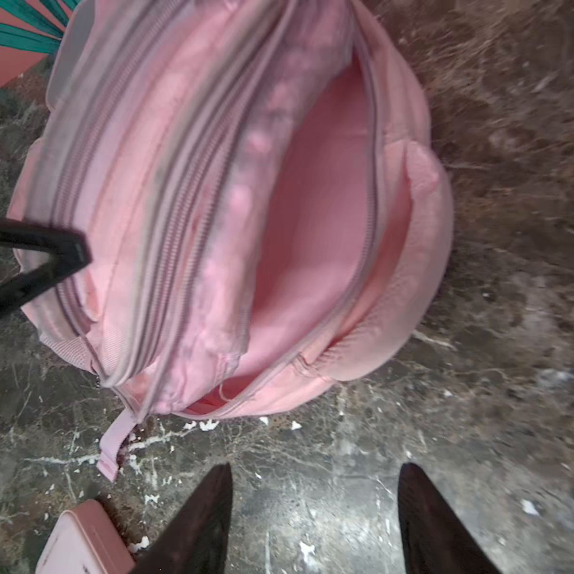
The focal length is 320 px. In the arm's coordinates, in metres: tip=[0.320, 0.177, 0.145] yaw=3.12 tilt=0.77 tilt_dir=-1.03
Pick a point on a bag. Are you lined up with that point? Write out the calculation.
Bag: pixel (234, 158)
Spot straight below the gripper: (401, 411)
Gap right in the image ≈ -0.037 m
Gap up in the image ≈ 0.109 m
Image right, in the arm's axes = (cos(yaw), sin(yaw)) = (cos(3.12), sin(3.12)) = (-1.000, 0.022)
Image up, in the arm's axes = (-sin(yaw), cos(yaw)) = (-0.022, -1.000)
Move = gap right × image right + gap up × image up = -0.037 × (-1.000, 0.022) + 0.109 × (-0.022, -1.000) = (0.035, -0.110) m
Goal = tip + move = (0.320, 0.177) + (0.035, -0.110) = (0.355, 0.067) m
Distance to move = √(0.035² + (-0.110)²) = 0.115 m
Lined up (within 0.02 m)? 0.115 ≥ 0.02, so no
